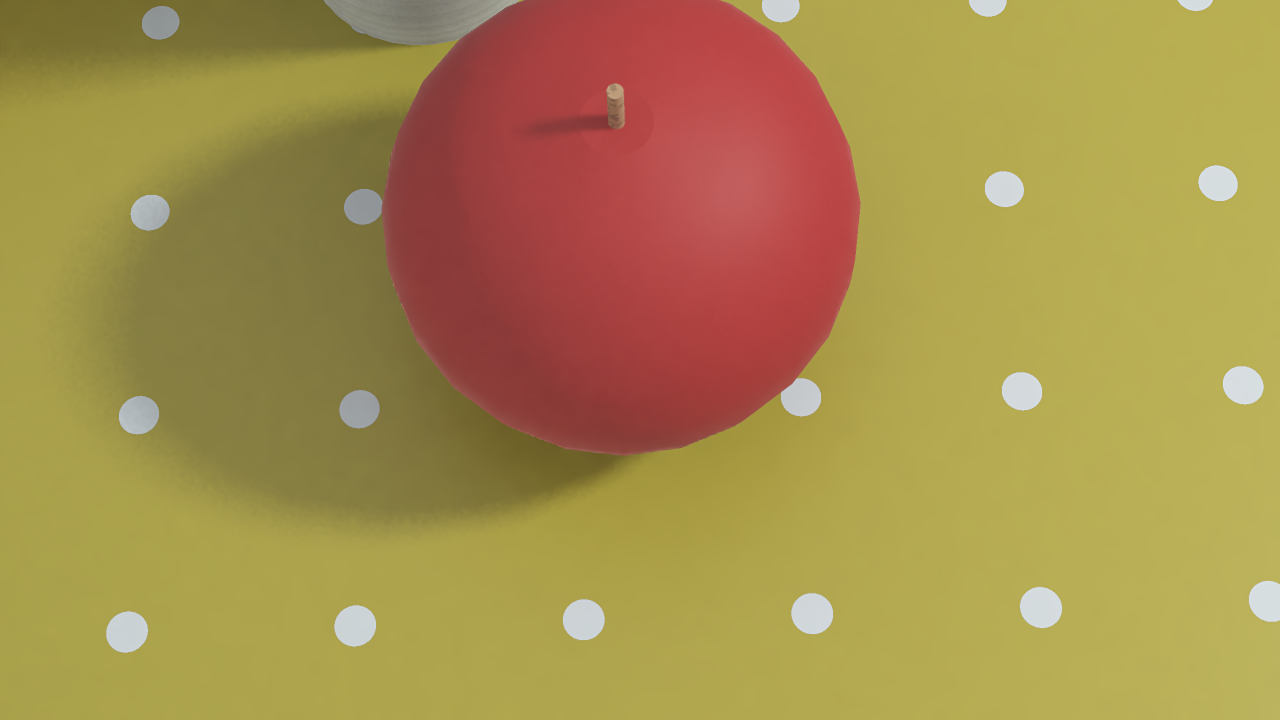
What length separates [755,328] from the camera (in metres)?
0.340

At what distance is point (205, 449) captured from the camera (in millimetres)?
393

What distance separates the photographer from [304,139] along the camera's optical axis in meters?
0.413

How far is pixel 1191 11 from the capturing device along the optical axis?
16.53 inches

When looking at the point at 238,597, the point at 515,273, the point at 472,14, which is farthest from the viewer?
the point at 472,14

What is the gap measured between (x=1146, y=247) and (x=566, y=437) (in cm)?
12.0

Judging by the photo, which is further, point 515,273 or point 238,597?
point 238,597

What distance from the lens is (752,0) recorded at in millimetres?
422

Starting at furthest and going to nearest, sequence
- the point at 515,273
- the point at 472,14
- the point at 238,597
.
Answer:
the point at 472,14 > the point at 238,597 > the point at 515,273

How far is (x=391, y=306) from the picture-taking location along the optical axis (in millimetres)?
402

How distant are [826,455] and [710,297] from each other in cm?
6.7

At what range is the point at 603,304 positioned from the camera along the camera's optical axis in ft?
1.089

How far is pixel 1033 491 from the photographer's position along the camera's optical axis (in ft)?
1.274

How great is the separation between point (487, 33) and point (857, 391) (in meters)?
0.096

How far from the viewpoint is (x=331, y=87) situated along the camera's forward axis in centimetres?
41.7

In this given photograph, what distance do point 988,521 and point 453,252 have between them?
0.364 feet

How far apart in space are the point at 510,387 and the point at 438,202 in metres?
0.031

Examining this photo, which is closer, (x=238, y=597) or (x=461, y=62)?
(x=461, y=62)

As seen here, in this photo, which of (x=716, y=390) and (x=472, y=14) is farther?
(x=472, y=14)

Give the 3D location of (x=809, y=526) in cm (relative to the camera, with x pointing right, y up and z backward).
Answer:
(3.0, -2.9, -38.7)

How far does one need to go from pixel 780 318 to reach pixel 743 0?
0.331 ft

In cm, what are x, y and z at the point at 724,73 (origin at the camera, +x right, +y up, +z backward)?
(1.3, 4.4, -34.0)

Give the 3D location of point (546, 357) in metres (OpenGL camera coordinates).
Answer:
(-0.014, 0.000, -0.338)
